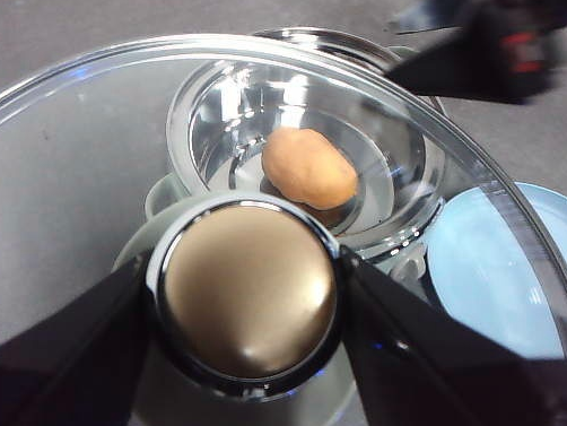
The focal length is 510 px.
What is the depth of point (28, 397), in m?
0.066
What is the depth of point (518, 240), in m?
0.170
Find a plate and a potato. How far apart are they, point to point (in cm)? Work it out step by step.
Plate: at (487, 284), depth ≈ 48.9 cm
Potato: at (303, 165), depth ≈ 45.3 cm
Offset in the image plane ≈ 21.1 cm
Depth offset = 48.9 - 45.3 = 3.6 cm
Straight-line distance = √(offset in the image plane² + depth offset²) = √(21.1² + 3.6²) = 21.4 cm
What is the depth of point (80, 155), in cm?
57.3
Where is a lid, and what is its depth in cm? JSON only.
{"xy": [17, 213], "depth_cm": 53.2}
